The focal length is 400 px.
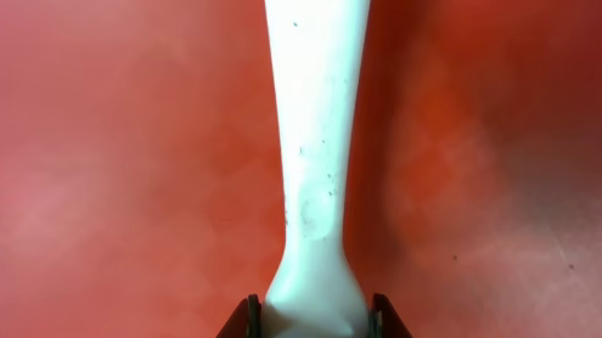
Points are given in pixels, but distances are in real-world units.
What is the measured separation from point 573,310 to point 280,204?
0.10m

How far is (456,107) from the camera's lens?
9.7 centimetres

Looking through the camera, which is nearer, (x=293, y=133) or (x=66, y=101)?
(x=293, y=133)

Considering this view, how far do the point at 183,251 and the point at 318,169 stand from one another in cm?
5.8

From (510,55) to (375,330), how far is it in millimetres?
71

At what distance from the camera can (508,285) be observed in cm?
11.6

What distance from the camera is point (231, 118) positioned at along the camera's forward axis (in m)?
0.10

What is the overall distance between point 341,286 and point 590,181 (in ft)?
0.25

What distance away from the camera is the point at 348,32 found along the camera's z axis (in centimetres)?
6.8

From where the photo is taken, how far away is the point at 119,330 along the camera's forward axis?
0.419ft

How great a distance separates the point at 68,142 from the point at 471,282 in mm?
120

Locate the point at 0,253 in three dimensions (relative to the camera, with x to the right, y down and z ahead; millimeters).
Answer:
(-88, 25, 118)

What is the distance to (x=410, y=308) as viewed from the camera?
0.395 feet

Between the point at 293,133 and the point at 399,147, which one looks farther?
the point at 399,147

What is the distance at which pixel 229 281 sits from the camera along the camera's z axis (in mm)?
119

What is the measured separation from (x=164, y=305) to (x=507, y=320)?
0.11m

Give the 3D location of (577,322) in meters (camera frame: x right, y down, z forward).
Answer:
(0.089, 0.049, 0.121)

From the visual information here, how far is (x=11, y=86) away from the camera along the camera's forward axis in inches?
3.94

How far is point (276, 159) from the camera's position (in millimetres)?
104

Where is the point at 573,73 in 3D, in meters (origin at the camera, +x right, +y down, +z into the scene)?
(0.067, -0.023, 0.093)
